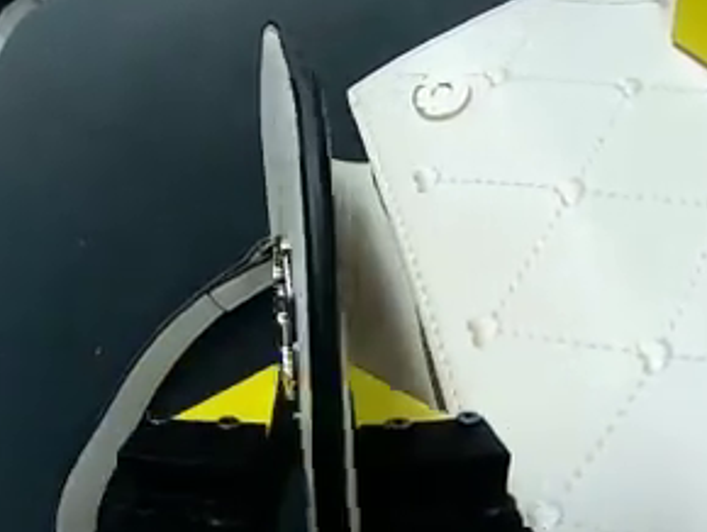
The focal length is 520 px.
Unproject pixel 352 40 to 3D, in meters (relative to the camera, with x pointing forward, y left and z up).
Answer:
(0.255, -0.001, 0.119)

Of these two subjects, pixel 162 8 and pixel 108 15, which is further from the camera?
pixel 108 15

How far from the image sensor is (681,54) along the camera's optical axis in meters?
0.123

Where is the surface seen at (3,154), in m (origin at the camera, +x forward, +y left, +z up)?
(0.320, 0.265, 0.076)

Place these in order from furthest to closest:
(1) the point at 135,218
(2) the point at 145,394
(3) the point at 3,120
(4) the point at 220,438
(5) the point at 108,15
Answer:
(5) the point at 108,15
(3) the point at 3,120
(1) the point at 135,218
(2) the point at 145,394
(4) the point at 220,438

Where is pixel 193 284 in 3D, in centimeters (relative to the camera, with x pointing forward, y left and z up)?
(20.5, 6.5, -0.8)

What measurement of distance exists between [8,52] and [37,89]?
174mm

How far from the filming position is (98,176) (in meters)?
0.263

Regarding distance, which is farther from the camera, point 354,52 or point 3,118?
point 3,118

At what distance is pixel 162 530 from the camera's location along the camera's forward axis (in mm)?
70

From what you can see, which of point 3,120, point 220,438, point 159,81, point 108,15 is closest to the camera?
point 220,438

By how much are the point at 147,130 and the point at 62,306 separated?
0.113 meters

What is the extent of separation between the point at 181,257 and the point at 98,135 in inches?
5.30

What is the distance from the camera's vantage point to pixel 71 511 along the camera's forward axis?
0.533 feet

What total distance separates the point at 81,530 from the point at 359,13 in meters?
0.289

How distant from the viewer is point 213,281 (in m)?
0.201

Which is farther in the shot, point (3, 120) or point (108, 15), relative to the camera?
point (108, 15)

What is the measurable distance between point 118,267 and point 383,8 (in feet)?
0.650

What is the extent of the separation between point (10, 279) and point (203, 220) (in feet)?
0.425

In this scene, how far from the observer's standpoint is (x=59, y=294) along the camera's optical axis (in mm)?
226

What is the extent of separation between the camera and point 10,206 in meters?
0.281

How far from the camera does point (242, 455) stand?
3.30 inches

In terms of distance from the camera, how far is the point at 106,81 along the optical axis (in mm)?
321
